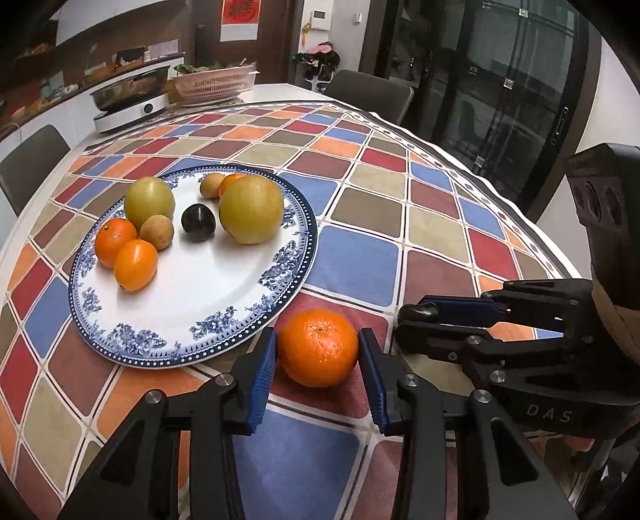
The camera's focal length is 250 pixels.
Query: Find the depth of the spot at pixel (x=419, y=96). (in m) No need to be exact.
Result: roughly 1.20 meters
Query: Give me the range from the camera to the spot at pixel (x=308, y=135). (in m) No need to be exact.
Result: roughly 0.36 meters
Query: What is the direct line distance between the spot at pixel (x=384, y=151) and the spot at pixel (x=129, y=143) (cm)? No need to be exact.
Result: roughly 50 centimeters
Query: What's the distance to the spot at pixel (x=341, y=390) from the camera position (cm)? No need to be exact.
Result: roughly 12 centimeters
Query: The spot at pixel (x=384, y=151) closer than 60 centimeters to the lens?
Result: yes
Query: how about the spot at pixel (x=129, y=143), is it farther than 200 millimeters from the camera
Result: yes
